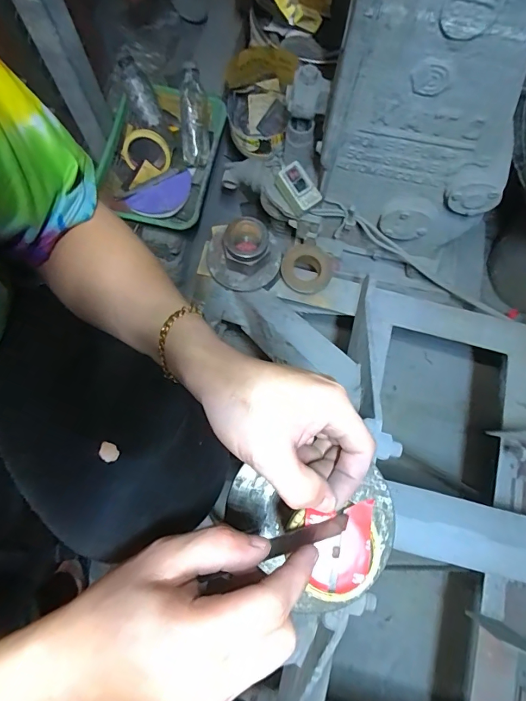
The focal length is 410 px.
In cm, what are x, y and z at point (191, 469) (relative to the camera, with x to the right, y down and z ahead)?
(-4.4, 7.3, 25.2)

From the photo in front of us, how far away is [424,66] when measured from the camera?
47.0cm

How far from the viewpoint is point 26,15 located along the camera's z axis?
57.0 centimetres

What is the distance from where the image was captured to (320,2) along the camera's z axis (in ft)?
2.434

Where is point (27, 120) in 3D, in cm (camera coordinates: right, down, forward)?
(-15.9, -15.6, 27.8)

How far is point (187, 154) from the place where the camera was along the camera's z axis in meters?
0.820

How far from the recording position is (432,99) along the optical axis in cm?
50.5

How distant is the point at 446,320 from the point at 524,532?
0.334m

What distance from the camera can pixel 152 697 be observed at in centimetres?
17.5

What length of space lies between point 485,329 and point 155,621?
69.1 centimetres

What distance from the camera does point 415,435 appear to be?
3.235 feet

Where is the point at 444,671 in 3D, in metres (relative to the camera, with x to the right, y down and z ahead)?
(0.366, 0.648, 0.827)

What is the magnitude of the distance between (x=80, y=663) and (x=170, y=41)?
4.543 ft

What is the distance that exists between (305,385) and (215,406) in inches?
2.12

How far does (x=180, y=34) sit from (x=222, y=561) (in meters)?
1.343

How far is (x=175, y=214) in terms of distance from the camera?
816mm

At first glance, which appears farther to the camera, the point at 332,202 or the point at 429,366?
the point at 429,366

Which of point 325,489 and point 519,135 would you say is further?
point 519,135

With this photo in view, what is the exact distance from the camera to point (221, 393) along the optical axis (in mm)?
239

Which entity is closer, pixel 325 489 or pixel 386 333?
pixel 325 489

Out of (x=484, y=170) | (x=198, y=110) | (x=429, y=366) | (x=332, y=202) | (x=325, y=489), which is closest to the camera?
(x=325, y=489)

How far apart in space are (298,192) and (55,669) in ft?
2.194

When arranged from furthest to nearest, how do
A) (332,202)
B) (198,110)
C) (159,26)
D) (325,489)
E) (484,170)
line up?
(159,26)
(198,110)
(332,202)
(484,170)
(325,489)
